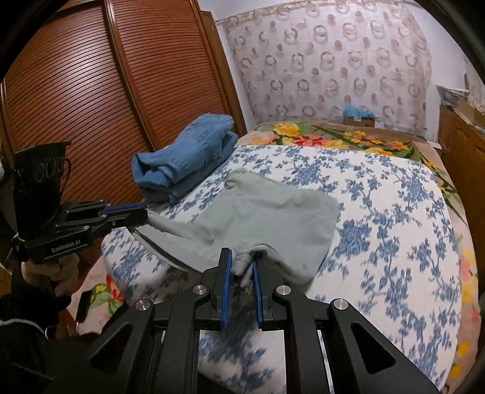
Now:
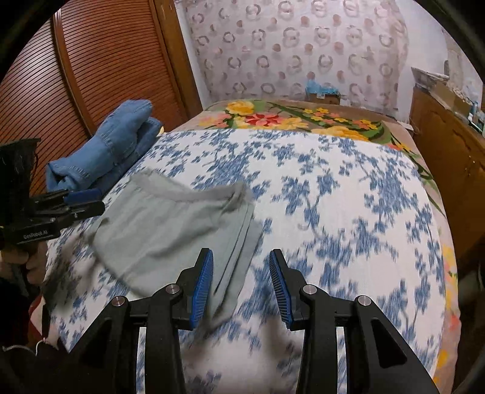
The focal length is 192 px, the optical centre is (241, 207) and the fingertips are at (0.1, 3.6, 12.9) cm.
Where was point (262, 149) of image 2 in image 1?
[327, 161]
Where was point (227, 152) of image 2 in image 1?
[302, 162]
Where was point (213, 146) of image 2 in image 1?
[289, 157]
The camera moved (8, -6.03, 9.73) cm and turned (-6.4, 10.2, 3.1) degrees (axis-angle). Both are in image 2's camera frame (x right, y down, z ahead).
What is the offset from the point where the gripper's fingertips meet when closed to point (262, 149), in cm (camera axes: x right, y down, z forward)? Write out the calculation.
Match in image 1: (327, 161)
Lens distortion: too large to triangulate
Depth: about 31.5 cm
Right of the camera: about 3.5 cm
Down from the camera: about -9.8 cm
Offset = (right, down, depth) - fingertips = (3.5, -9.8, 31.5) - (0.1, 3.6, 12.9) = (3.4, -13.4, 18.6) cm
Would closing now pinch that exact spot? no
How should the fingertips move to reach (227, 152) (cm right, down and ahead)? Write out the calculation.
Match in image 1: (302, 162)
Lens distortion: too large to triangulate
Depth: about 31.7 cm
Right of the camera = (x - centre x) * depth / focal length = (227 - 241) * 31.7 / 192 = -2.3 cm
Down from the camera = (y - centre y) * depth / focal length = (152 - 207) * 31.7 / 192 = -9.1 cm
Offset = (right, down, depth) - fingertips = (-2.3, -9.1, 31.7) - (0.1, 3.6, 12.9) = (-2.4, -12.7, 18.8) cm
Would closing now pinch that exact spot? no
